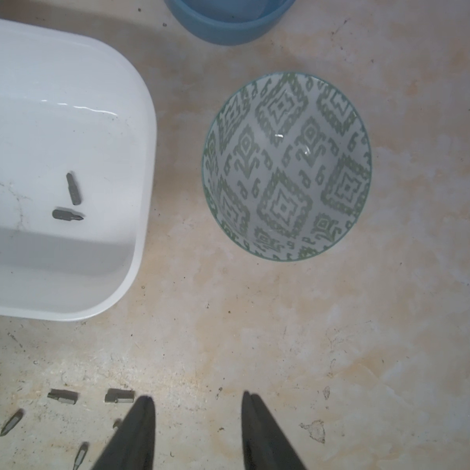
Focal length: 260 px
In image terms, is the patterned bowl @ column 286, row 155 left of the end effector? Answer yes or no. no
How far in front of the end effector tip, along its axis, is the patterned bowl @ column 286, row 155? about 6.7 in
